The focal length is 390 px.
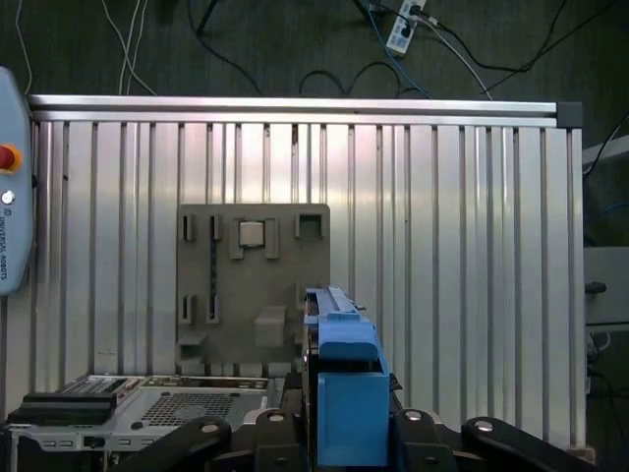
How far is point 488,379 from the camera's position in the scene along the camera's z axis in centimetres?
55.1

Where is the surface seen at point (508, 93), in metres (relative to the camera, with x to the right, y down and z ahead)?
(0.730, -0.544, 1.436)

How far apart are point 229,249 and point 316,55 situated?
1118 mm

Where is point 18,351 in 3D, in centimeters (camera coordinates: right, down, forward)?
(-40.4, 15.2, 52.9)

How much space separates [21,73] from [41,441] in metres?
1.532

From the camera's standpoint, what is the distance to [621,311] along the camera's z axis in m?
1.017

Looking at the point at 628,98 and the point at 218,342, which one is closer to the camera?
the point at 218,342

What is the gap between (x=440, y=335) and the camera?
550mm

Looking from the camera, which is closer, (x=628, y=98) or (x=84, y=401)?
(x=84, y=401)

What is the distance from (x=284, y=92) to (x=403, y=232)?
3.362ft

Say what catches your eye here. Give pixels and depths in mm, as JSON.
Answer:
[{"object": "grey fixture plate", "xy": [254, 284], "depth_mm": 535}]

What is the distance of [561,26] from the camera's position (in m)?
1.448

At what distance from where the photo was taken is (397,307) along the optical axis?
1.803ft

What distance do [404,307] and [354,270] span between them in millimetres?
87

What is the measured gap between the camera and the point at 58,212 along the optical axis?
0.536 metres

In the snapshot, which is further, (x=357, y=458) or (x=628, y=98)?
(x=628, y=98)

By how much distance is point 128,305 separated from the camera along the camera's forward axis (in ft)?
1.758

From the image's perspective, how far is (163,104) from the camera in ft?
1.780
